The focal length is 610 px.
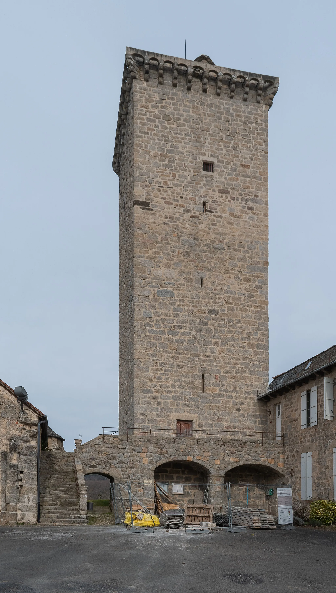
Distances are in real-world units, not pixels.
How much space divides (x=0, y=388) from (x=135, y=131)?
1237 centimetres

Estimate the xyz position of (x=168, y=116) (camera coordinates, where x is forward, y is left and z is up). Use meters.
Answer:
(25.95, -0.01, 7.71)

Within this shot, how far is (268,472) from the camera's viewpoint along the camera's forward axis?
2314 cm

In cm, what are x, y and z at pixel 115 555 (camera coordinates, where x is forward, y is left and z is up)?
(1163, 101, -497)

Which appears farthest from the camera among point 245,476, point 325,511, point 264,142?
point 264,142

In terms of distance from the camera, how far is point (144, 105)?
25766mm

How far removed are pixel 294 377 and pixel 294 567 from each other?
11.5 metres

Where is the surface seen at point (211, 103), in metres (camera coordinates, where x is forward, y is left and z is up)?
(26.66, -1.89, 8.46)

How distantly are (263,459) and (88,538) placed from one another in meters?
9.27

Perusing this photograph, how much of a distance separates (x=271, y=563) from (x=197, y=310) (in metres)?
14.1

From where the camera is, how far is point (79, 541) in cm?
1377

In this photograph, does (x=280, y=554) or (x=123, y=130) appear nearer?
(x=280, y=554)

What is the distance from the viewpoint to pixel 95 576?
374 inches

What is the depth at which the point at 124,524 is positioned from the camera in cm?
1803

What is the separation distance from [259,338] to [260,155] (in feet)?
27.0

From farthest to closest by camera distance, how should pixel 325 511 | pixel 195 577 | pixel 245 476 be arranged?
pixel 245 476 → pixel 325 511 → pixel 195 577

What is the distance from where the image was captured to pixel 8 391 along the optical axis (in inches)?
736

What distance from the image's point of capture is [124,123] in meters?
28.0

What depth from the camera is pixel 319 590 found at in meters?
8.86

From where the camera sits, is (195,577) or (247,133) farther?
(247,133)

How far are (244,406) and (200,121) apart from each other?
40.3ft

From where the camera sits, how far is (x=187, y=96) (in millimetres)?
26359

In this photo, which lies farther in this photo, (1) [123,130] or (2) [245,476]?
(1) [123,130]
